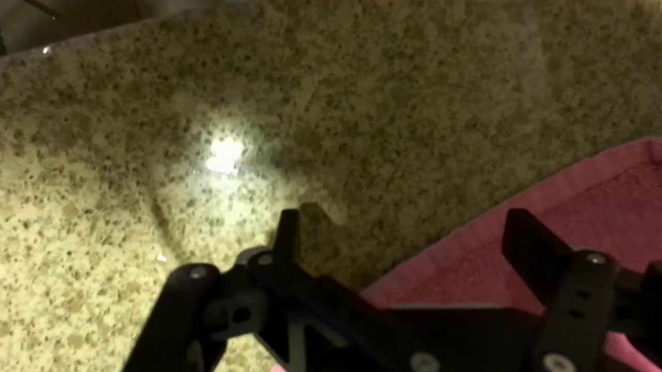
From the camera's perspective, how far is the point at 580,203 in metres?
0.184

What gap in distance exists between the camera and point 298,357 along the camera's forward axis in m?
0.099

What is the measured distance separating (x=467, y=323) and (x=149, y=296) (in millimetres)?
149

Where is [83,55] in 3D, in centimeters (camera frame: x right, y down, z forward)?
(-11.2, -5.9, 17.0)

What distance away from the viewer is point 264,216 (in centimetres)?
17.9

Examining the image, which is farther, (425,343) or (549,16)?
(549,16)

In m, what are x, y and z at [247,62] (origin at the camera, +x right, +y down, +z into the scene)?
(-0.039, -0.057, 0.174)

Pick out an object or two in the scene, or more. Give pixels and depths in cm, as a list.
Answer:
- cloth [620,217]: 18.6 cm

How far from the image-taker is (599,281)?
10.0 centimetres

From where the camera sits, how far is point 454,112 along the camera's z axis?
18.0 cm

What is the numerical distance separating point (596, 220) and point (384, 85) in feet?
0.401

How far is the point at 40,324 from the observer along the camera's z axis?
17.7 centimetres

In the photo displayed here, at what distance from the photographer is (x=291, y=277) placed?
0.105 meters

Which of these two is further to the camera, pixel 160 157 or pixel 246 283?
pixel 160 157

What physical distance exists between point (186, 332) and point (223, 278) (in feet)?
0.094

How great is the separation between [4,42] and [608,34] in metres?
1.272

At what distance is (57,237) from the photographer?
175 millimetres
